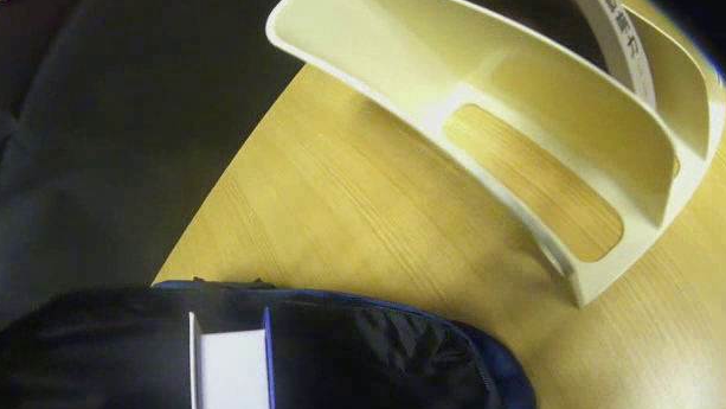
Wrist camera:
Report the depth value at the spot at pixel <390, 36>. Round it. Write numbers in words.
twenty-eight centimetres
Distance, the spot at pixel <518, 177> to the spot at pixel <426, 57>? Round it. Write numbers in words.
thirteen centimetres
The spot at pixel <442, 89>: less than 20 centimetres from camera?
no
